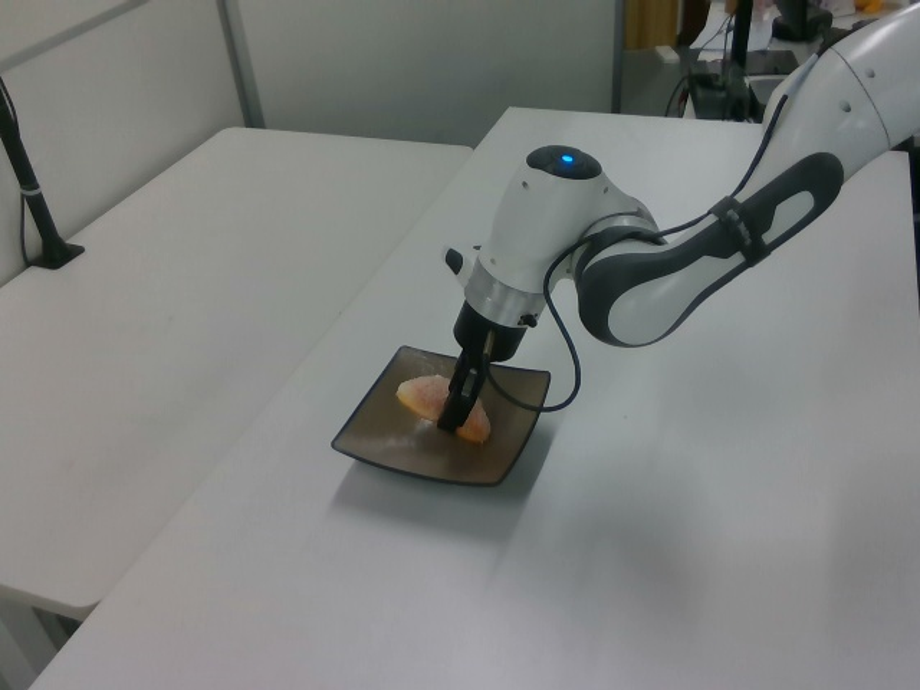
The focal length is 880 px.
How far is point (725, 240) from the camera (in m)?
0.78
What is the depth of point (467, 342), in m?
0.94
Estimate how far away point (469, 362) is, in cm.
94.5
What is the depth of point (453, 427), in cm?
101.1
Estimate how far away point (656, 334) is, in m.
0.81
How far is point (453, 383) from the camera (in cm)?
98.1
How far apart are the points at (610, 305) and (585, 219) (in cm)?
10.1
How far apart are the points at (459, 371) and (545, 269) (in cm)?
17.2
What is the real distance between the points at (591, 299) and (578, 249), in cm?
7.8
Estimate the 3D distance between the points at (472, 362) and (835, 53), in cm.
45.5
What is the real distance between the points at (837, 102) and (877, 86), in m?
0.04
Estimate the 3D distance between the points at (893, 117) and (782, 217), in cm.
13.0
